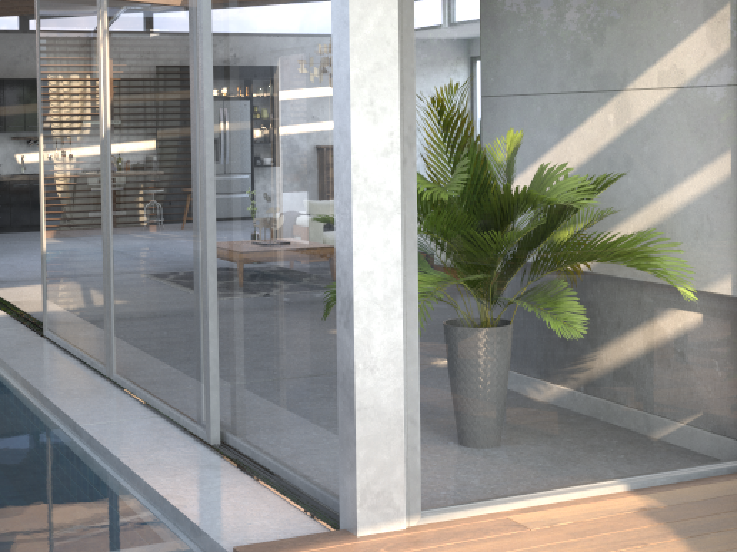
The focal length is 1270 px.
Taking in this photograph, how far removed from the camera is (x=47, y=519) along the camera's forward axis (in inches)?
210

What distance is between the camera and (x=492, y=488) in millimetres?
5156

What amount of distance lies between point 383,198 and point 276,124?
0.97 m

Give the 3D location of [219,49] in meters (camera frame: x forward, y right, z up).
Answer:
(6.07, -0.73, 1.10)

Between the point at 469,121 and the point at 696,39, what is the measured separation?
118 centimetres

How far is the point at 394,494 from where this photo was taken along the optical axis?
16.0ft

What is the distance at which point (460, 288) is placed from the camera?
4.99 m

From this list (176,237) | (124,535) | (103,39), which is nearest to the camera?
(124,535)

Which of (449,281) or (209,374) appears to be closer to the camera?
(449,281)

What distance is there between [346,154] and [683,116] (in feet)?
5.27

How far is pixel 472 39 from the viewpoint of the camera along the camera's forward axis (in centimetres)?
491

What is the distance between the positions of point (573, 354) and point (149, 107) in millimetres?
2855

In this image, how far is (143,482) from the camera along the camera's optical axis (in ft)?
18.7

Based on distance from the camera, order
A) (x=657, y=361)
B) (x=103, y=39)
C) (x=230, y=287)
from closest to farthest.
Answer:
(x=657, y=361) → (x=230, y=287) → (x=103, y=39)

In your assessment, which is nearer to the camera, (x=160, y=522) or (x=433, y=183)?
(x=433, y=183)

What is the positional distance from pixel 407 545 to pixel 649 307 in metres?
1.51

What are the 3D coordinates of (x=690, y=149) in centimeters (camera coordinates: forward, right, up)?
(545, 137, 54)

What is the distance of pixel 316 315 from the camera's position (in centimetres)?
526

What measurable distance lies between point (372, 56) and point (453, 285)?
3.17 ft

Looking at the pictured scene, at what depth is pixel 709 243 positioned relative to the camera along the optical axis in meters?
5.54

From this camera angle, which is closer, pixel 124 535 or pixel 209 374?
pixel 124 535

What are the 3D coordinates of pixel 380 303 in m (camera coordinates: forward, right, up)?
(4.78, 0.04, -0.10)

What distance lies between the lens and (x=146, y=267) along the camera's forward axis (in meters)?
7.06
